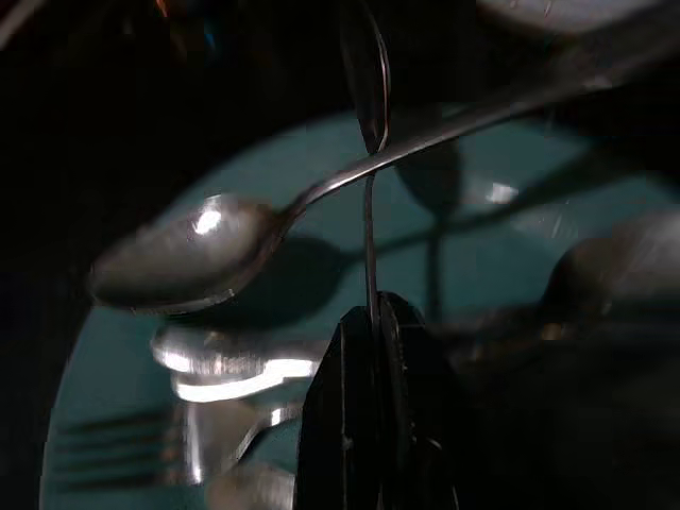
distance from camera to point (265, 19): 31.4 centimeters
distance camera to point (527, 214): 14.0 centimeters
foreground pick, point (346, 431) vs point (140, 359): point (346, 431)
camera proximity point (238, 216) vs point (491, 53): point (238, 216)
point (239, 230) distance from viewpoint: 12.9 centimeters
point (239, 230) / point (346, 431) distance: 7.7 centimeters
